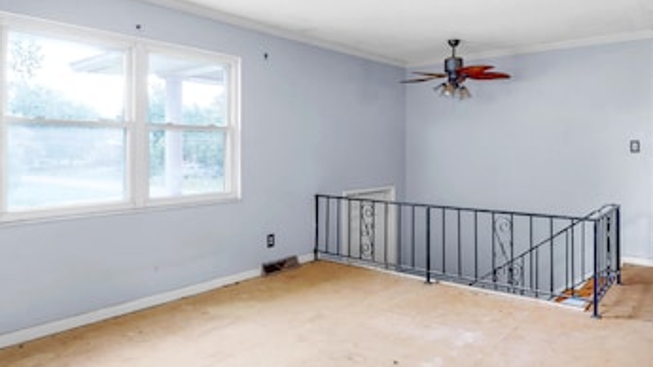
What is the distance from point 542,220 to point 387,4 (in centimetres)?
342

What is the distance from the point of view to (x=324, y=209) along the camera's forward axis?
5818 millimetres

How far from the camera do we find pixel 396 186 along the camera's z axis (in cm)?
696

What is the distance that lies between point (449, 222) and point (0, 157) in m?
5.16

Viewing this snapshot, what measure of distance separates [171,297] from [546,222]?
422 cm

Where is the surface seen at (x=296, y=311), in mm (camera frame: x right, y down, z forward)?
(-203, 959, 4113)

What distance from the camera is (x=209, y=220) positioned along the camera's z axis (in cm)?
472

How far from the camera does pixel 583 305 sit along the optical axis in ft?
12.8

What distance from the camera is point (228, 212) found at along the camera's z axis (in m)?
4.87

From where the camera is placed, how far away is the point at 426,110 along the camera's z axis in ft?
22.4

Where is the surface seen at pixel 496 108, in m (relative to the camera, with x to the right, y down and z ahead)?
(2.16, -0.95, 6.14)

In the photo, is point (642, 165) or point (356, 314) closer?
point (356, 314)

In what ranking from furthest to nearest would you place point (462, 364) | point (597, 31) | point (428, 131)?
point (428, 131) > point (597, 31) > point (462, 364)

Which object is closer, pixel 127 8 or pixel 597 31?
pixel 127 8

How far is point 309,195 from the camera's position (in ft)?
18.6

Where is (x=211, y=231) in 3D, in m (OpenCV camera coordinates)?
(-0.99, 0.40, 4.74)

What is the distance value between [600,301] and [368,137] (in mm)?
3312

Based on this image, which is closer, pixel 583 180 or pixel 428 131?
pixel 583 180

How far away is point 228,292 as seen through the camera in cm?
466

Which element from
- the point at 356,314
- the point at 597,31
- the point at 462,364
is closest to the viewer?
the point at 462,364

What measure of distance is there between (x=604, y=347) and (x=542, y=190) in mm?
2945

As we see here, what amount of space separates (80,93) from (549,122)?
4764mm

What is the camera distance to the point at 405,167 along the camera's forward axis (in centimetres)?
709
